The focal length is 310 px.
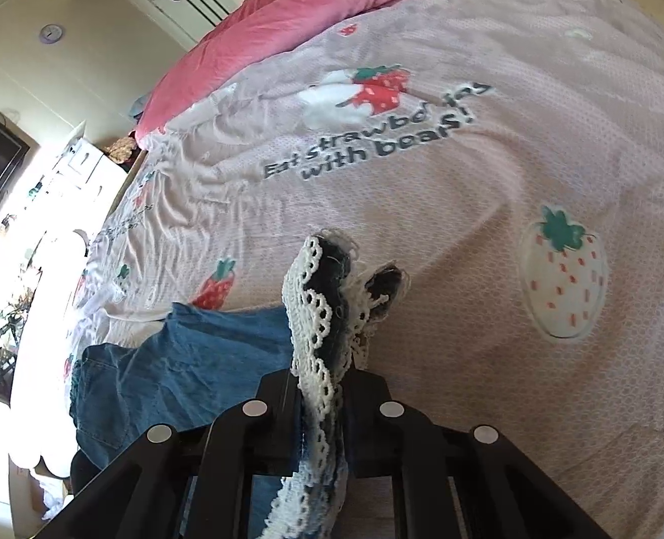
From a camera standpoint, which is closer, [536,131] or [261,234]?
[536,131]

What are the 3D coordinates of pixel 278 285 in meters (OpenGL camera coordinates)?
(-0.044, -0.013, -0.249)

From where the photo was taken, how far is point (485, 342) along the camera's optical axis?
13.4cm

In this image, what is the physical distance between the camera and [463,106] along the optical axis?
211mm

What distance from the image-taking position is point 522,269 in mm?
134

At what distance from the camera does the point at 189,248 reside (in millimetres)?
363

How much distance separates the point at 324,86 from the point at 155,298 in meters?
0.35

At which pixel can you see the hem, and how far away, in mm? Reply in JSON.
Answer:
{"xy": [315, 313], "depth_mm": 101}

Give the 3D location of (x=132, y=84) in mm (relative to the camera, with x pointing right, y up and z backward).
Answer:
(-1713, 1623, -1896)

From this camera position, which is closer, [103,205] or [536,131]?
[536,131]

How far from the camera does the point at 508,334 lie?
128 millimetres

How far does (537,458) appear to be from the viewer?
0.308ft

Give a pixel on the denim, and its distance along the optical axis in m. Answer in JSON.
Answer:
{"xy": [173, 369], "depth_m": 0.252}

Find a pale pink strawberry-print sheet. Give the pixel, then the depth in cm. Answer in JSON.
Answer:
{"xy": [475, 192], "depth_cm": 17.9}

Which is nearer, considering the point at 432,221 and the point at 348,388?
the point at 348,388

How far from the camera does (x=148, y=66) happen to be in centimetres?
205.0

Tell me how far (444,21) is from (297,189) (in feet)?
1.02

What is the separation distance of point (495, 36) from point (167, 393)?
501mm

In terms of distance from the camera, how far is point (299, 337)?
10.3 centimetres

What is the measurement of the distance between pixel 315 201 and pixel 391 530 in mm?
249
